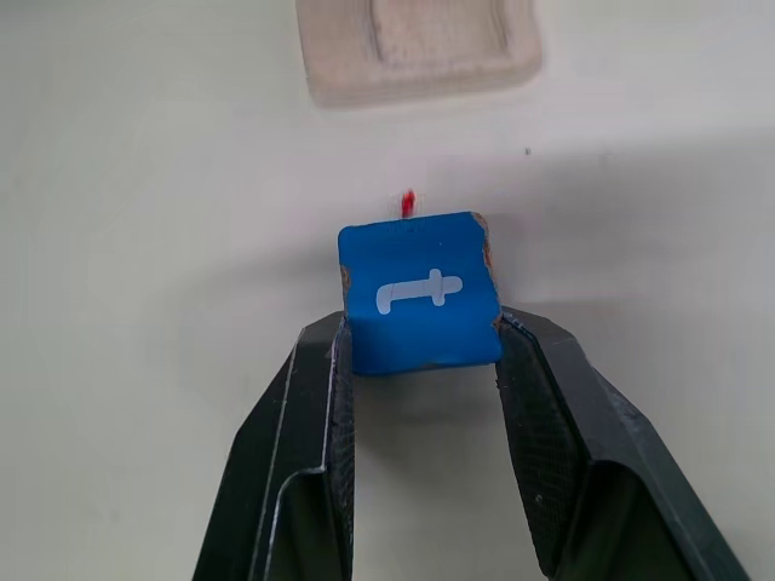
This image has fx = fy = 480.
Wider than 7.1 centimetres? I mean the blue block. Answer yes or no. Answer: No
